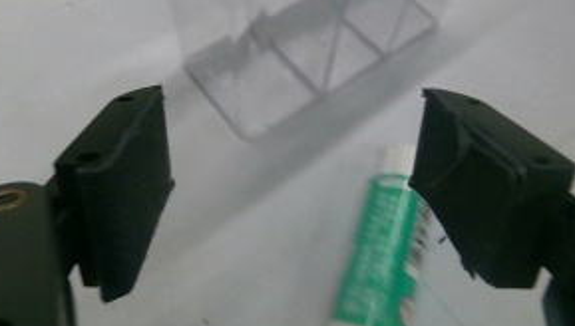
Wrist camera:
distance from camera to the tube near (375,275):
141 millimeters
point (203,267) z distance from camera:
160 millimeters
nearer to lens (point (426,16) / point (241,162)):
point (241,162)
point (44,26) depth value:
213 millimeters
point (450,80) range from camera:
211 millimeters
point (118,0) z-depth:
226 millimeters
